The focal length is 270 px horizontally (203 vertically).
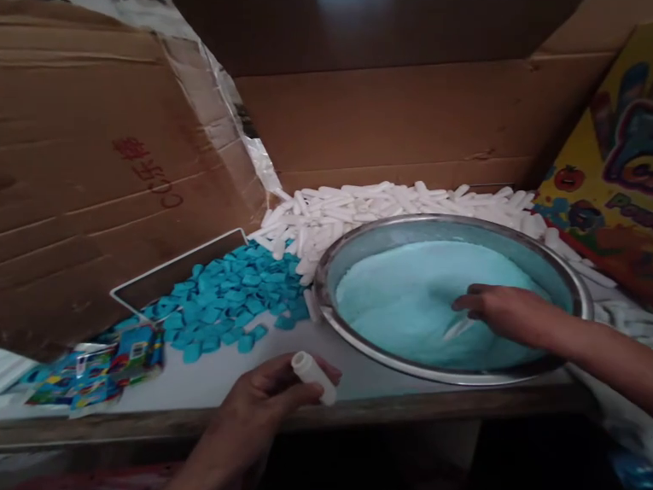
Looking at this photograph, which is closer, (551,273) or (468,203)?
(551,273)

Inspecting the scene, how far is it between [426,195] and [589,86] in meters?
0.382

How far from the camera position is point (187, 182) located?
0.451 metres

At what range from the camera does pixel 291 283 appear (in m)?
0.512

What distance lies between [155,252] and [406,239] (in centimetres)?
46.9

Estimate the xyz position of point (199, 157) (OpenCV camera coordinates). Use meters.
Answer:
(-0.206, -0.192, 0.449)

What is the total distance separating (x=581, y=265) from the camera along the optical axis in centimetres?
47.4

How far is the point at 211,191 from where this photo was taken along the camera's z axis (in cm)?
48.9

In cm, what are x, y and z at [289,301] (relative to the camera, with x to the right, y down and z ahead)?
(-6.1, 13.0, 49.3)

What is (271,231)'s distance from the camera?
1.975 feet

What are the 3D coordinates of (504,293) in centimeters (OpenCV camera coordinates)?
(19.1, 6.9, 27.4)

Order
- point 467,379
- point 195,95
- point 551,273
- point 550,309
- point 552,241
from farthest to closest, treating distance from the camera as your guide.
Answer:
point 552,241
point 195,95
point 551,273
point 467,379
point 550,309

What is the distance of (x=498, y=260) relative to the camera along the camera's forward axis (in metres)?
0.444

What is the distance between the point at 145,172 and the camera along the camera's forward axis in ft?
1.303

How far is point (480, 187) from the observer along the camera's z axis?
625mm

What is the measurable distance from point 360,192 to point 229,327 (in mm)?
440

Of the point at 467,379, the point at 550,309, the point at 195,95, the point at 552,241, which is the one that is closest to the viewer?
the point at 550,309

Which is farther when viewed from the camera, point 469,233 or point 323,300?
point 469,233

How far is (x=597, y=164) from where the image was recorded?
413 millimetres

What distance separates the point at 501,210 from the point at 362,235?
14.29 inches

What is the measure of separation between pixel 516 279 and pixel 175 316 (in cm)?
56.8

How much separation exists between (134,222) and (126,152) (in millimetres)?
129
